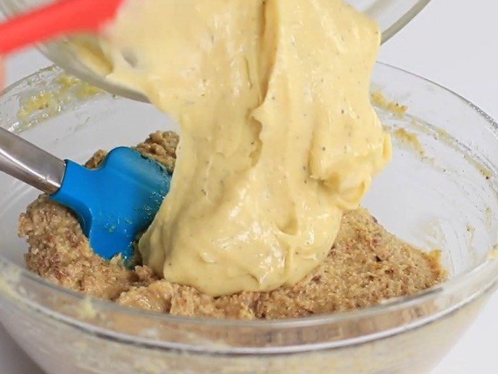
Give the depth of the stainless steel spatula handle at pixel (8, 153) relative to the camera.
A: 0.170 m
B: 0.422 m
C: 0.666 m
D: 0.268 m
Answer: C
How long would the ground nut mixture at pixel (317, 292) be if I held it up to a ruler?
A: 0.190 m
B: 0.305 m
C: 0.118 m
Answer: A
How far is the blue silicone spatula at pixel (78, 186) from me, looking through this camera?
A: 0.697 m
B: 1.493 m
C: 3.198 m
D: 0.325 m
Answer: A
